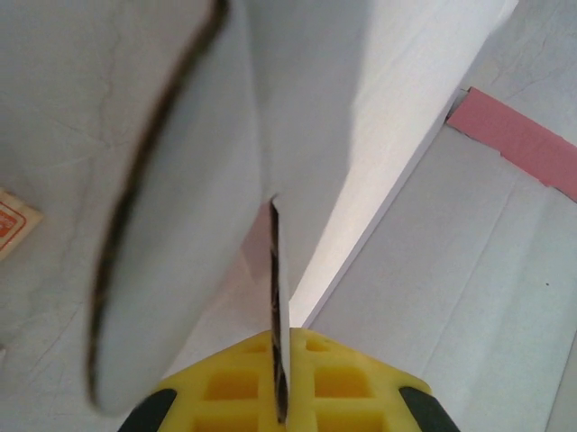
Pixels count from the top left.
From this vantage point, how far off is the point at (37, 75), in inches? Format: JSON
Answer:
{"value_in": 5.6}
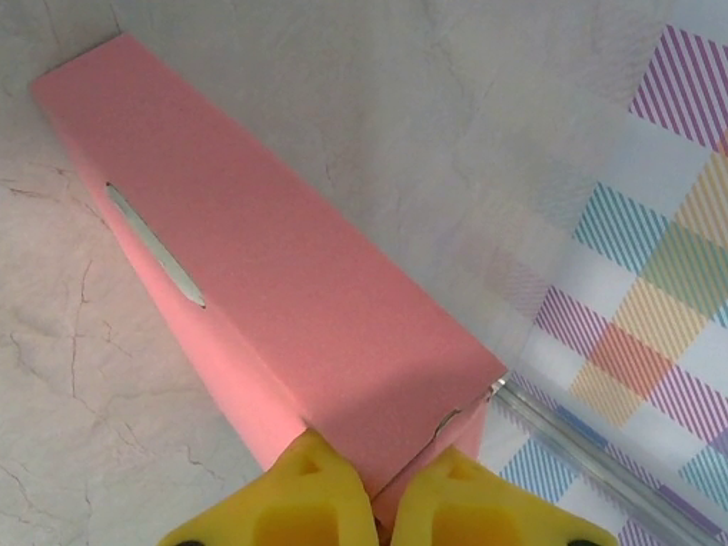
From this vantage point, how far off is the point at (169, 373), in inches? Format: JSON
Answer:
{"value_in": 9.6}
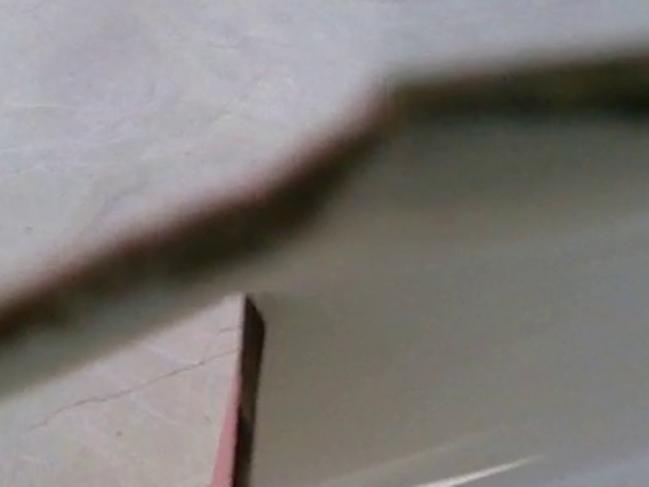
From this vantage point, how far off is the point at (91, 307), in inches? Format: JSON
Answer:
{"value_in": 8.0}
